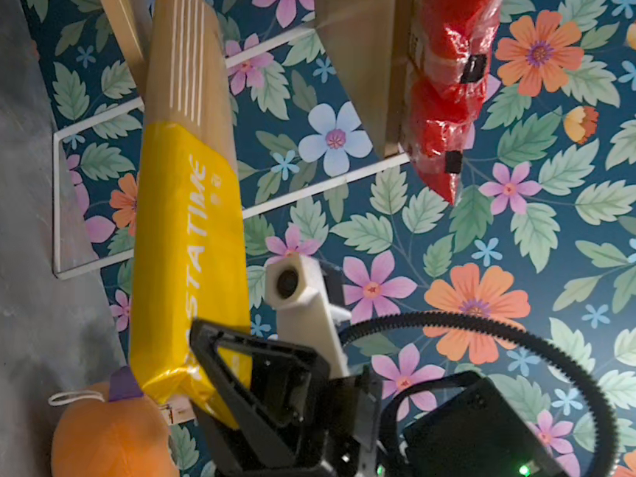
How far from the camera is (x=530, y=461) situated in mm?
312

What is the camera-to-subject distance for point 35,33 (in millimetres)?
633

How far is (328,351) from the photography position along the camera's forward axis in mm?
318

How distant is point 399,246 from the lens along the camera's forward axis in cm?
71.3

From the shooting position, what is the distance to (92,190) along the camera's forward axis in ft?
2.15

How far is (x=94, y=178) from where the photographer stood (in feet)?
2.15

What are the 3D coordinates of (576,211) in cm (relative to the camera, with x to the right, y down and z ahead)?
(28.4, -2.5, 73.4)

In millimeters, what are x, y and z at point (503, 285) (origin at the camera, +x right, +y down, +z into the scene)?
(212, 59, 729)

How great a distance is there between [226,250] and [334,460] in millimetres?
120

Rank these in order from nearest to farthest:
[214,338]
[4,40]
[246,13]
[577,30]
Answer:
[214,338] → [4,40] → [246,13] → [577,30]

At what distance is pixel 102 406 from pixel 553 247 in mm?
592

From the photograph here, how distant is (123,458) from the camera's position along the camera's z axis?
30.3 cm

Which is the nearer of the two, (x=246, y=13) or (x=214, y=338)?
(x=214, y=338)

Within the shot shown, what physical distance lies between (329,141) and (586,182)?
29.6 centimetres

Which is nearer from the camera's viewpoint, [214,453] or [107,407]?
[214,453]

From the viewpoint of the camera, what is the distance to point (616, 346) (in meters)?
0.75

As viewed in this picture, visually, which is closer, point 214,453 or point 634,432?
point 214,453

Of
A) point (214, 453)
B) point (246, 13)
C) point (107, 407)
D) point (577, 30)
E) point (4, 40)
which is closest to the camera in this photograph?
point (214, 453)

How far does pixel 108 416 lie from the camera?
12.40 inches

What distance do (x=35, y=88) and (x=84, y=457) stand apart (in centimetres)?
43.1

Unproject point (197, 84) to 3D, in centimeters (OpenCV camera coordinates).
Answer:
(-8.1, -9.7, 33.2)

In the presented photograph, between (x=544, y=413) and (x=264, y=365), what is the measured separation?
22.38 inches

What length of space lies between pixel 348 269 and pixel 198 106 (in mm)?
421
